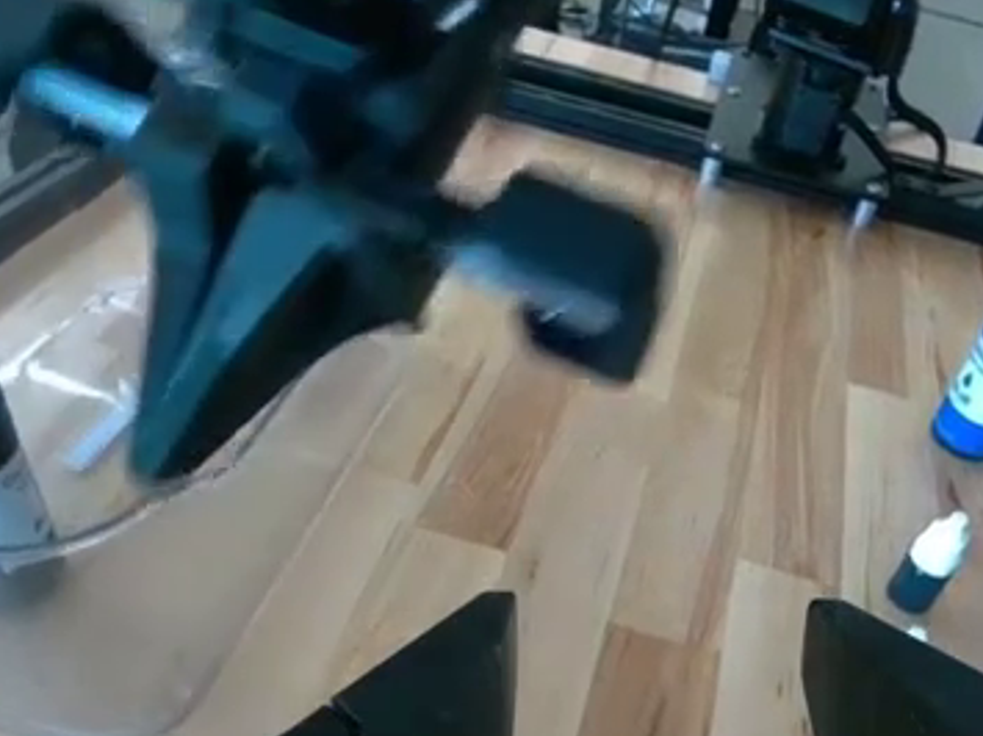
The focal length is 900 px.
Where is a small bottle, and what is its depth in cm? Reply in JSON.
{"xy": [937, 549], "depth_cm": 34.2}
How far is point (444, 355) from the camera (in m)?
0.429
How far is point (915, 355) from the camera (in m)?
0.502
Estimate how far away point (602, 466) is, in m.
0.394
